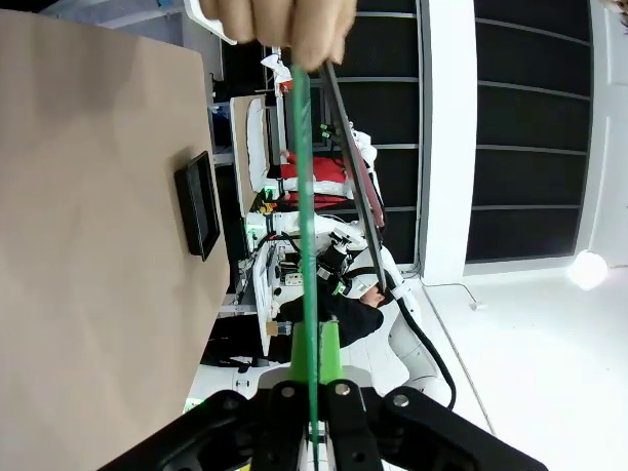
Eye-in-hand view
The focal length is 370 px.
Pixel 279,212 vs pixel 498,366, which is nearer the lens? Pixel 279,212, I think.
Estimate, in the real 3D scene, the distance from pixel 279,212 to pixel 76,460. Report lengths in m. The distance is about 1.74 m.
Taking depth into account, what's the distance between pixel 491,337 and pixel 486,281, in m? I'd say 1.31 m.
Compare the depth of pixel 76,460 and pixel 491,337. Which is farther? It's pixel 491,337.
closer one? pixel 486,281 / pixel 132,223 Looks like pixel 132,223.
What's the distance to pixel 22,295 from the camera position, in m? Looks like 0.24 m.
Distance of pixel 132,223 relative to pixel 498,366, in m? Around 4.10 m, point to point.
